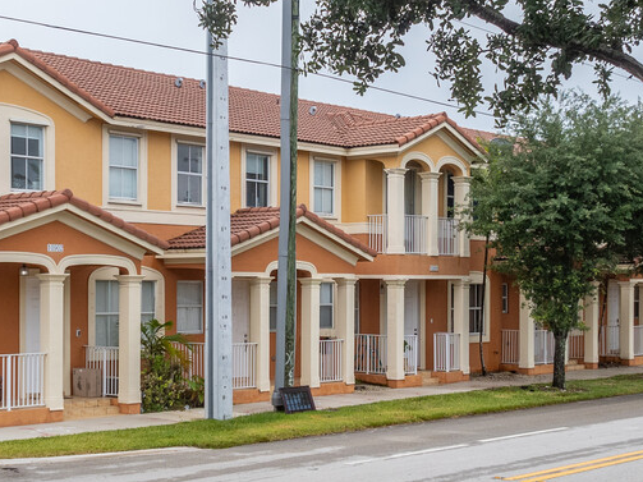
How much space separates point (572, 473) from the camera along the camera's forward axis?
45.8 ft

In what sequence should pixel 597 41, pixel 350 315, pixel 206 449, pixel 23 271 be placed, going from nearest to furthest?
1. pixel 597 41
2. pixel 206 449
3. pixel 23 271
4. pixel 350 315

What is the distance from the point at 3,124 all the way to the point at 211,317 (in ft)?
19.1

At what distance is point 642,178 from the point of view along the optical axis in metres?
26.1

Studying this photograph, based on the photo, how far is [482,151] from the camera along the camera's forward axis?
29.2 metres

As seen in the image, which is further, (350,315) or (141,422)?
(350,315)

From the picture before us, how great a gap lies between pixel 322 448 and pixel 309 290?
26.2 feet

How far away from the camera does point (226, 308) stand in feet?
60.9

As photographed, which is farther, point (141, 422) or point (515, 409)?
point (515, 409)

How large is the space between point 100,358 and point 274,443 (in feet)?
18.5

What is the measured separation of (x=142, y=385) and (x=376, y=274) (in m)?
8.31

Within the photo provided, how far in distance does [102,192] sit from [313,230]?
5120 mm

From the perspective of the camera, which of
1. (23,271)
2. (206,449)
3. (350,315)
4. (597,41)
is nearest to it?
(597,41)

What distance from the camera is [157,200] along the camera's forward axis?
2333 centimetres

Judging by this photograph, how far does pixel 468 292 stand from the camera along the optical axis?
98.7ft

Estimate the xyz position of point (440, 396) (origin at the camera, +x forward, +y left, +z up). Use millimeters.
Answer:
(24469, -2753, -3636)

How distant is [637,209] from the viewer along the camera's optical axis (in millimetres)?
26707

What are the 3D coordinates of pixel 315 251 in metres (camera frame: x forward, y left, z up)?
(24.56, 0.16, -0.24)

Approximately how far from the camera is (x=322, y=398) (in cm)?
2420

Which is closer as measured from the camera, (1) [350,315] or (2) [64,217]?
(2) [64,217]

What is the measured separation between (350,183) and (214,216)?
10.4 m

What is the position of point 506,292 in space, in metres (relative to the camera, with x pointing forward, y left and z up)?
(33.22, -5.82, -1.61)

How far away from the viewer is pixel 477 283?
30.1 meters
